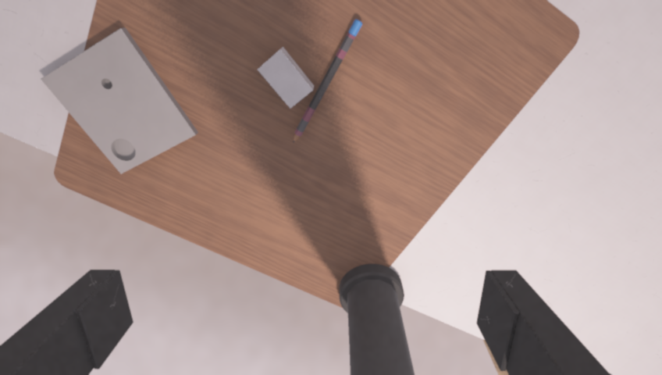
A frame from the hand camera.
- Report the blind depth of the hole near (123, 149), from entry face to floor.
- About 0.7 centimeters
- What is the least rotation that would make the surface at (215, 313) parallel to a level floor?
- About 90°
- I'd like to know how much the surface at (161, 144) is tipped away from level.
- About 0°
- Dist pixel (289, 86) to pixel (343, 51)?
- About 6.4 centimeters
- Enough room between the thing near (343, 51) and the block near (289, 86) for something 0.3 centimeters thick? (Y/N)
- Y
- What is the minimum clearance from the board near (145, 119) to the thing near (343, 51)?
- About 10.8 centimeters
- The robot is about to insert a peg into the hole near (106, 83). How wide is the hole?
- About 1.1 centimeters
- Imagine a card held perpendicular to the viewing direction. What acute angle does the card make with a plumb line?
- About 63°
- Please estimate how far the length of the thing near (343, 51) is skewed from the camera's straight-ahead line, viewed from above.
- About 29°
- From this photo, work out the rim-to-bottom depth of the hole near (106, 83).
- About 0.7 centimeters
